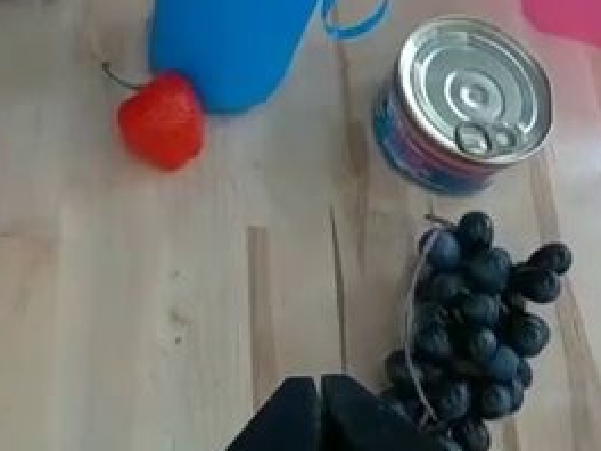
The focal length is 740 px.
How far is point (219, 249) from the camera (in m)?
0.354
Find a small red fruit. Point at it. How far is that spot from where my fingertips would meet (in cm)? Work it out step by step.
Where the fingertips would meet: pixel (333, 417), depth ≈ 10.9 cm
Small red fruit: pixel (162, 121), depth ≈ 33.8 cm
Forward = object depth − fingertip depth = 33.8 − 10.9 = 22.9 cm
Right of the fingertips ≈ -5.5 cm
Down from the fingertips ≈ -9.5 cm
Straight-line distance = √(forward² + right² + down²) = √(22.9² + (-5.5)² + (-9.5)²) = 25.4 cm
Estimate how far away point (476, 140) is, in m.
0.363
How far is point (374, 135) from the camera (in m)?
0.397
